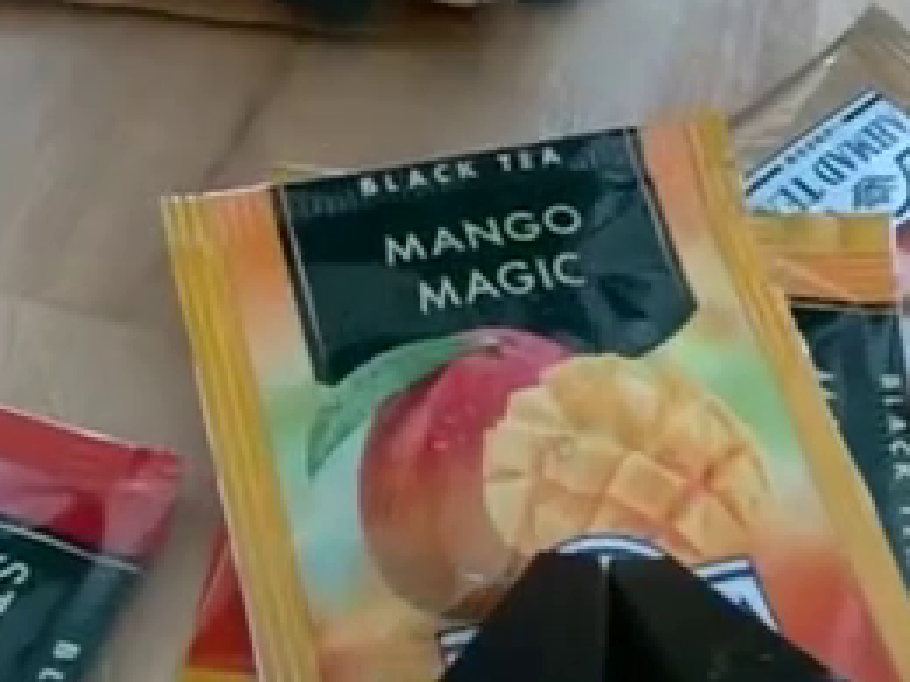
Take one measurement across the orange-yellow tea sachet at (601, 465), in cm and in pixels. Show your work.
Physical span ~ 6.4 cm
Edge pixels: (234, 522), (836, 429)
Span in the image = sqrt((836 - 234)**2 + (522 - 429)**2) = 609 px
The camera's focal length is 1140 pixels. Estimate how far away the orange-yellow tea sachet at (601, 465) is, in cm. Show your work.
Depth = focal length * physical span / span in the image = 1140 * 6.4 / 609 = 12.0 cm
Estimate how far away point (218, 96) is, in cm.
15.4
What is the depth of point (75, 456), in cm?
11.8
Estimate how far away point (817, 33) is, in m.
0.172
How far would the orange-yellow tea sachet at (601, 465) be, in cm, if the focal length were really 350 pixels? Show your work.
Depth = focal length * physical span / span in the image = 350 * 6.4 / 609 = 3.7 cm
